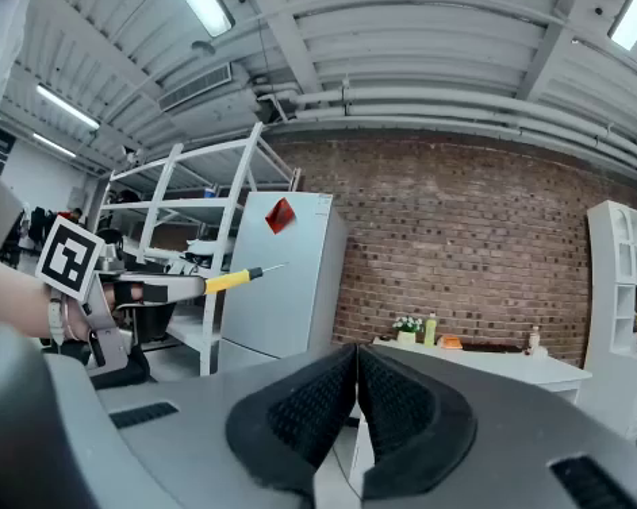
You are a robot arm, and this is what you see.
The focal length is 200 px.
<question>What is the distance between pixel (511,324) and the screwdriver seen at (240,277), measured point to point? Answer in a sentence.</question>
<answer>The straight-line distance between pixel (511,324) and the screwdriver seen at (240,277) is 1.69 m.</answer>
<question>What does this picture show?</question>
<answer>A wide-angle gripper camera view of an indoor room with a brick wall, a pale fridge, white shelving and a white table, with a hand-worn gripper device holding a yellow-handled tool on the left.</answer>
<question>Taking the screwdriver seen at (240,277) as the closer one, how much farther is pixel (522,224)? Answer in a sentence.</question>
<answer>The additional distance from the camera to pixel (522,224), beyond the screwdriver seen at (240,277), is 0.77 m.</answer>
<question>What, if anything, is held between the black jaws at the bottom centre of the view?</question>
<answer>The black jaws are not holding anything.</answer>
